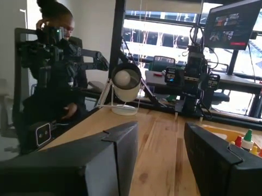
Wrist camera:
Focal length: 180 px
### Let me know the depth of the seated person at 56,71. (Unit: centimeters) Return JSON.
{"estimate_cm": 84.6}

### Compute the depth of the lamp at 125,80 in camera coordinates. (Unit: centimeters) Return JSON.
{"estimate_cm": 65.1}

### Does the monitor at 233,24 appear deeper in the image than pixel 134,86? Return JSON.
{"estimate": true}

